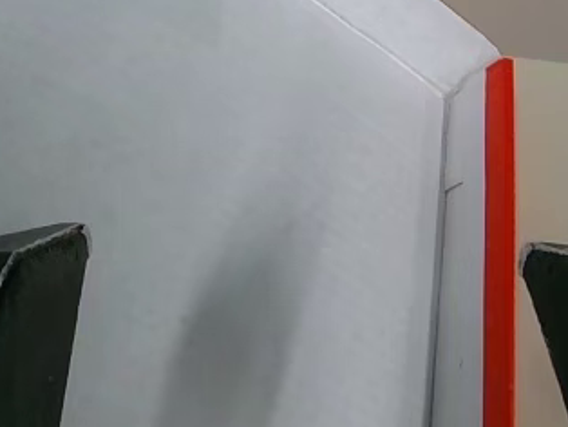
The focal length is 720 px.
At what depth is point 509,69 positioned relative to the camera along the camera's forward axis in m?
0.23

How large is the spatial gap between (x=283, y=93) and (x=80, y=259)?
106 millimetres

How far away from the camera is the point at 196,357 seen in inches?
5.46

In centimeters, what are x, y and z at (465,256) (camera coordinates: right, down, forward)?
(4.8, 1.1, 19.0)

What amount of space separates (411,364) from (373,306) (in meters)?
0.02

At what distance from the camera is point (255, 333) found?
150mm

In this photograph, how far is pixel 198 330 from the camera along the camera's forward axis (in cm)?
14.2

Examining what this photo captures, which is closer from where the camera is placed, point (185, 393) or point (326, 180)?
point (185, 393)

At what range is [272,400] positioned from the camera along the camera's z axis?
0.15m

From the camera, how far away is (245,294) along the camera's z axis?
153 mm

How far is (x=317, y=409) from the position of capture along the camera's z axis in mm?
152

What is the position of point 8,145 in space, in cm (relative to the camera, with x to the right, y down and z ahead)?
(-5.1, -1.3, 13.1)

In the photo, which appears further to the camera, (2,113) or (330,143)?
(330,143)

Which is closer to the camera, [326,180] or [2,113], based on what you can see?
[2,113]

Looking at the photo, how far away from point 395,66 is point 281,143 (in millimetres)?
66

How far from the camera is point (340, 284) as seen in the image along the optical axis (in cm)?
17.3

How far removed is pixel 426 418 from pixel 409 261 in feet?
0.14

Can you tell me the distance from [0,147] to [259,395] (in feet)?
0.23

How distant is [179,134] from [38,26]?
1.48 inches

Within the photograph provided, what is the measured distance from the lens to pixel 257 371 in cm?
14.7

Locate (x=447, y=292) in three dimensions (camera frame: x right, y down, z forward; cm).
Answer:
(4.3, 2.1, 18.9)
